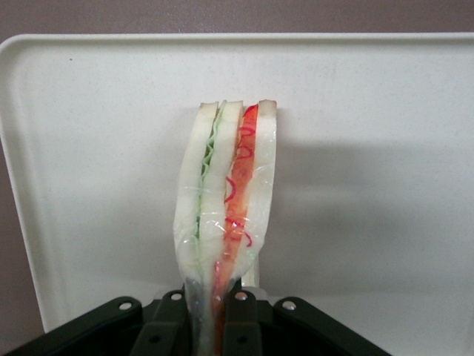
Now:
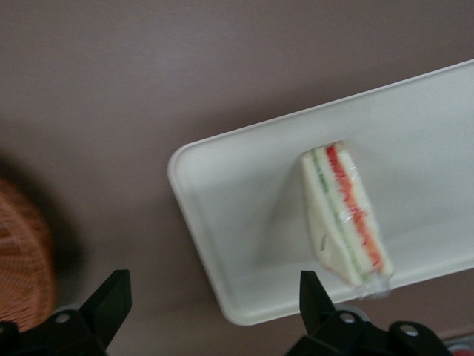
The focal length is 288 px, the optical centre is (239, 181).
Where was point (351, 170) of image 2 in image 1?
[266, 151]
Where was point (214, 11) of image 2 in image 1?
out of view
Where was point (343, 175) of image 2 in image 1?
[248, 156]
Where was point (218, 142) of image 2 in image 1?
[82, 52]
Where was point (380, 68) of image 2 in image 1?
[369, 6]
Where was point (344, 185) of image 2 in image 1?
[240, 173]
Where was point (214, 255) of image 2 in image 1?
[47, 235]
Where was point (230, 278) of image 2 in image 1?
[67, 278]
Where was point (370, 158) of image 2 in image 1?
[318, 157]
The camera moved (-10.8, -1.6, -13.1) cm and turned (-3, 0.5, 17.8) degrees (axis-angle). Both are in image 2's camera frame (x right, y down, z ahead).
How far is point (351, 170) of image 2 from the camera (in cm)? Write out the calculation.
Match in image 1: (266, 151)
Lens distortion: small
With the camera's turn undone = (266, 151) rotated by (3, -0.5, -17.8) degrees = (251, 129)
Parallax in x = 251 - 351 = -100 px
Pixels from centre = 251 - 239 = 12 px
Depth = (focal length × move right - pixels from centre × move ahead) / parallax = (288 × (-10.8) - 12 × (-13.1)) / (-100) = (-3110.4 - (-157.2)) / (-100) = -2953.2 / (-100) = 29.5 cm
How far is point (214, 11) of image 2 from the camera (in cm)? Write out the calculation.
Match in image 1: out of view, so can't triangulate
Depth ≈ 27.8 cm
